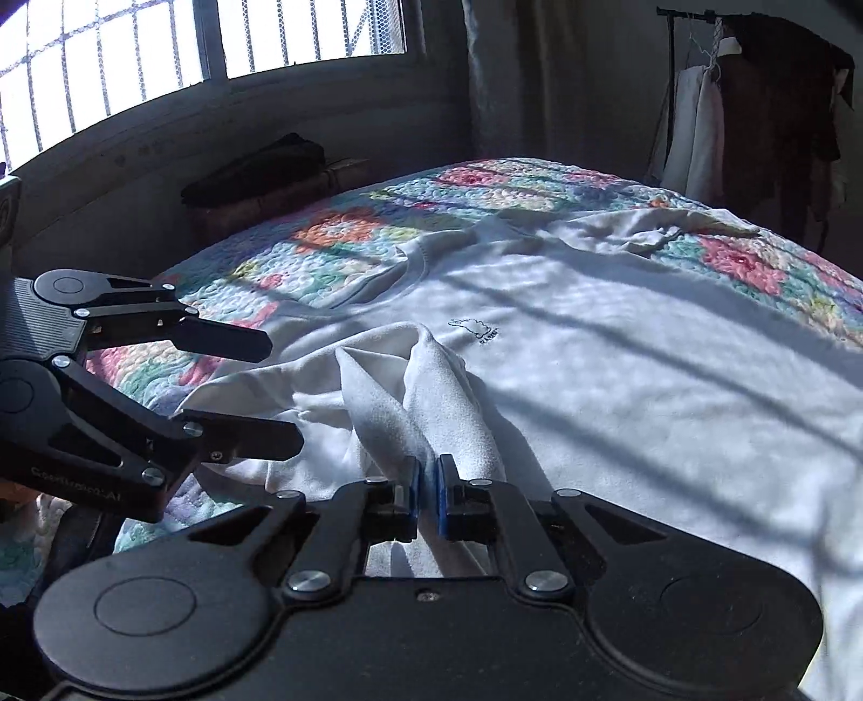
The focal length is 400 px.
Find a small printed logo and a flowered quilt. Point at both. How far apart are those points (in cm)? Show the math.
Small printed logo: pixel (480, 329), depth ~ 35.6 cm
Flowered quilt: pixel (307, 254), depth ~ 55.5 cm
Gap across the image ~ 26.3 cm
Depth gap = 55.5 - 35.6 = 19.9 cm
Distance = sqrt(gap across the image**2 + depth gap**2) = sqrt(26.3**2 + 19.9**2) = 33.0 cm
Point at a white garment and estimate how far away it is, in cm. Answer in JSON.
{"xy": [624, 378], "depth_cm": 29.1}
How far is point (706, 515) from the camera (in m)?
0.197
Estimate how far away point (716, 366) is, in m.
0.287
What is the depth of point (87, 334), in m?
0.126
